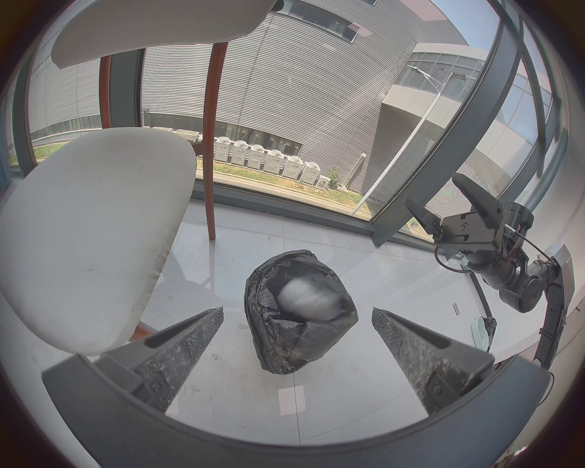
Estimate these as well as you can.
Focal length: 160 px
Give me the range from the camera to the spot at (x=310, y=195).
0.84 meters

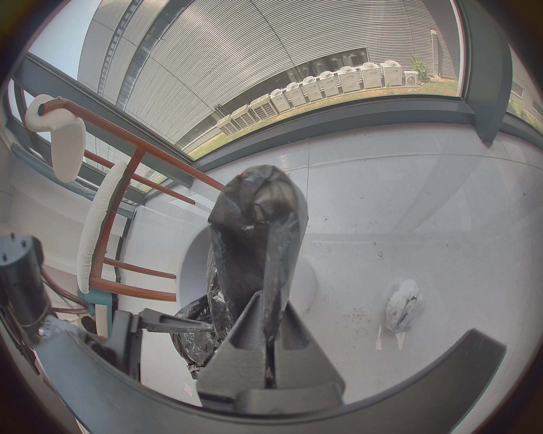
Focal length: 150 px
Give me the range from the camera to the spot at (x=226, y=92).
0.43 meters

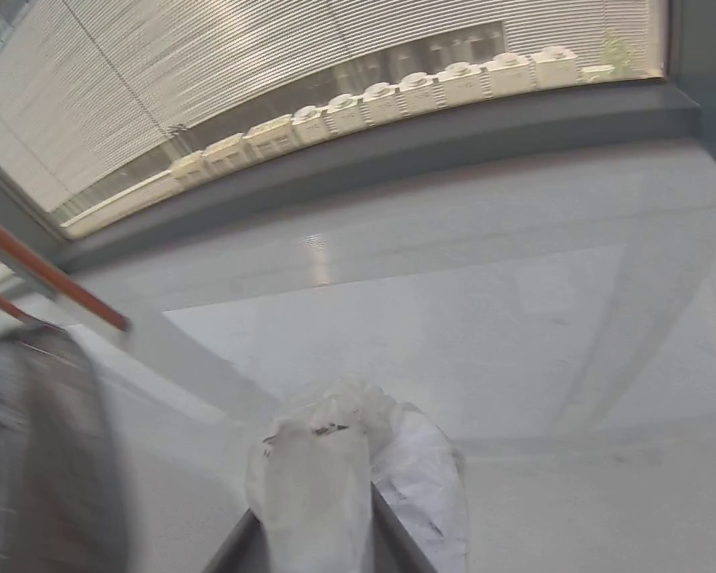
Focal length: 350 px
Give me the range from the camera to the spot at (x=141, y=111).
0.51 meters

